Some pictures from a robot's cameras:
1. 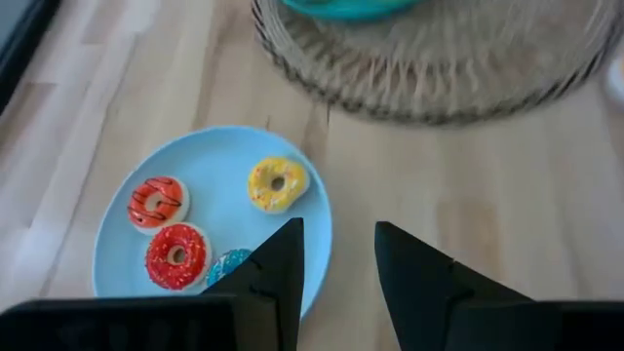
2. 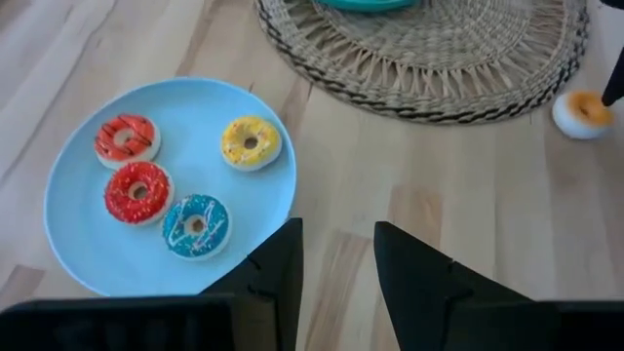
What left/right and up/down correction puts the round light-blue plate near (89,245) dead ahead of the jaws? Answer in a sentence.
Along its own axes, the gripper should go toward the round light-blue plate near (89,245) by 7.0in left and 2.7in down.
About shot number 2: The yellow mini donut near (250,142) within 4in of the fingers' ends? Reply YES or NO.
NO
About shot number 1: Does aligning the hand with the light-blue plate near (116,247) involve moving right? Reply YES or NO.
NO
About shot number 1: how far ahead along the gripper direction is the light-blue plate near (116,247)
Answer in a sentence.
Along where the gripper points, the separation between its tips and the light-blue plate near (116,247) is 4.8in.
